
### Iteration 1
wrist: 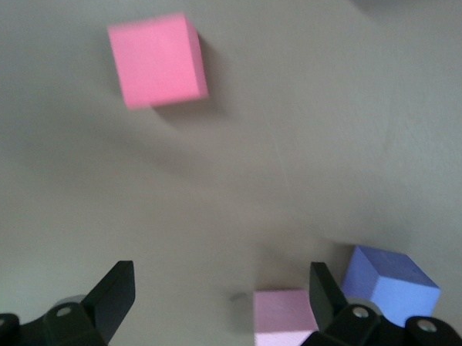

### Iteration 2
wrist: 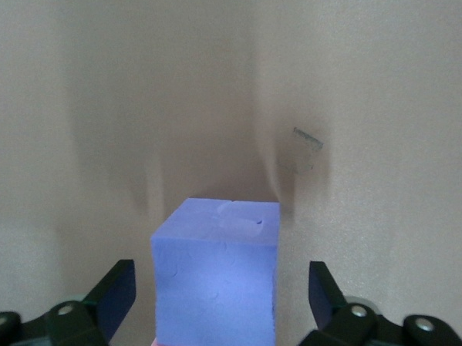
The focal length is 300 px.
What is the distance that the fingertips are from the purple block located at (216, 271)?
About 3.3 centimetres.
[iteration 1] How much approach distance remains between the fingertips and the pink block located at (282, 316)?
About 13.6 centimetres.
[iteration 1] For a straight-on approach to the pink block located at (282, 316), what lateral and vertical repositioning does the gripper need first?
5.3 centimetres to the right and 10.7 centimetres down.
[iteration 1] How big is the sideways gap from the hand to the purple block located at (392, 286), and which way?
15.1 centimetres to the right.
